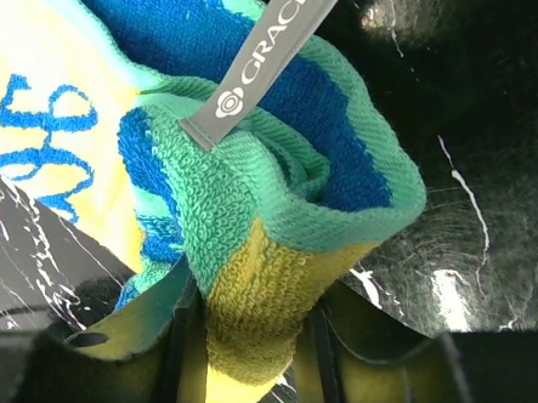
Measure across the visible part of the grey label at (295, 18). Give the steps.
Physical span ≈ 1.2 cm
Endpoints: (271, 0), (313, 31)
Span in the image = √((313 − 271)² + (31 − 0)²) = 52 px
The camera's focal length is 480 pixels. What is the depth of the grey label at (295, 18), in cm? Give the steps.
Depth = focal length × physical span ÷ span in the image = 480 × 1.2 ÷ 52 = 11.1 cm
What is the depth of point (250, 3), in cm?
12.0
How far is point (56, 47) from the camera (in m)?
0.167
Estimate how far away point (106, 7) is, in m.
0.145
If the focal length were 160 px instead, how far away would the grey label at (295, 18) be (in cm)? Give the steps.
Depth = focal length × physical span ÷ span in the image = 160 × 1.2 ÷ 52 = 3.7 cm
